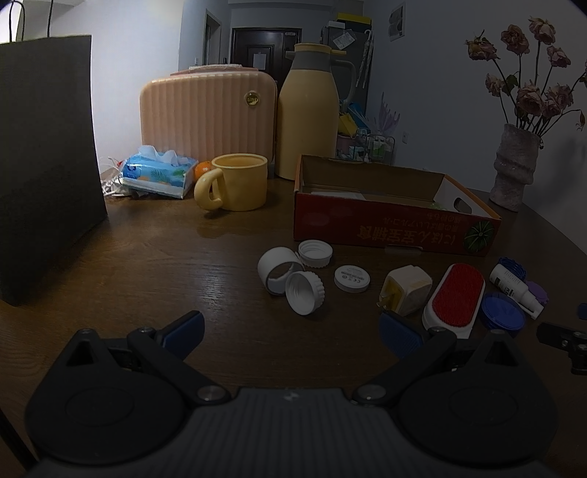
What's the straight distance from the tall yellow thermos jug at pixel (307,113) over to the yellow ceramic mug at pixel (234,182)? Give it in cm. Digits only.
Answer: 23.4
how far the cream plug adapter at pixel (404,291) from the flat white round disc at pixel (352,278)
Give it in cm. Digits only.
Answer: 6.9
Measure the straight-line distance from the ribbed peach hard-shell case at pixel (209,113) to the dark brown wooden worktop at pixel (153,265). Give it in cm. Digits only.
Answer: 35.2
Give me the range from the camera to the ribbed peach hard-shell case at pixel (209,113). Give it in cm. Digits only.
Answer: 50.0
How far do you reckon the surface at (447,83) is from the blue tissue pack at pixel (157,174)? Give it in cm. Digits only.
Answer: 155.4
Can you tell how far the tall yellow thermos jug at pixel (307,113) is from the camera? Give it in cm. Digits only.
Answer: 51.8
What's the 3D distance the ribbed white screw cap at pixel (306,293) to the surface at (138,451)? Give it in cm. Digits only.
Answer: 22.2
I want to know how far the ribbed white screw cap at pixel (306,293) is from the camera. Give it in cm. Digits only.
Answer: 25.3
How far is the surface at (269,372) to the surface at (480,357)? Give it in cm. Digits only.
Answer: 16.7
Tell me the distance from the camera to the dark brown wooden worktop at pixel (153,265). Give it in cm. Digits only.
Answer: 30.5
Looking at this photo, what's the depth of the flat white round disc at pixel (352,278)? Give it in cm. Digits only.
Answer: 29.5
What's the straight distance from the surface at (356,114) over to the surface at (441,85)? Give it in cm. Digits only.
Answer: 114.4
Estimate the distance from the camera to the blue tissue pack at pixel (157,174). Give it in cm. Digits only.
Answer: 44.4
